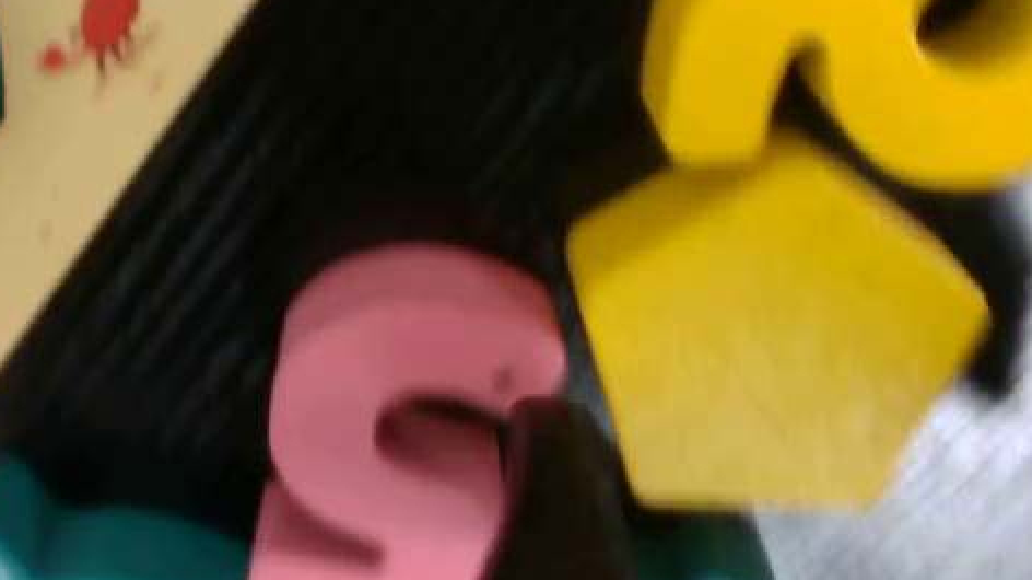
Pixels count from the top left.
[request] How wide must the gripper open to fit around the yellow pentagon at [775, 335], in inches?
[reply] 1.3 inches
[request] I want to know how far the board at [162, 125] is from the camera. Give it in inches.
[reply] 4.6 inches
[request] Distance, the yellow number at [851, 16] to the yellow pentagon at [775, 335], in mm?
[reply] 29 millimetres
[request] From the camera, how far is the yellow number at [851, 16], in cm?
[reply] 10.5 centimetres
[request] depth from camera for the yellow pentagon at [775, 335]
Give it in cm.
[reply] 11.6 centimetres
